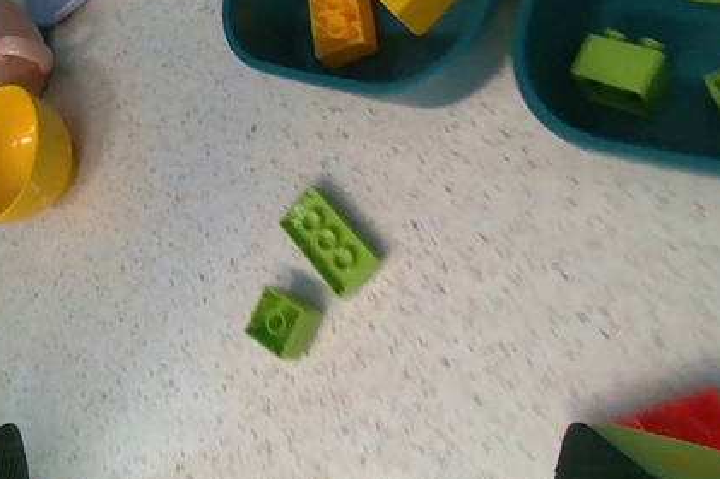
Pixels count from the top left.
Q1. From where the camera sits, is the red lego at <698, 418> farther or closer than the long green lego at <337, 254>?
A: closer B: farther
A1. A

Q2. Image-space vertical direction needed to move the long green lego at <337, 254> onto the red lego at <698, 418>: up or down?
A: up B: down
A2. B

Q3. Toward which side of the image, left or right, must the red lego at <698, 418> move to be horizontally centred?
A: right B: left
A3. B

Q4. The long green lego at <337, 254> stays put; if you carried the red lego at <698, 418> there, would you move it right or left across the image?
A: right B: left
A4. B

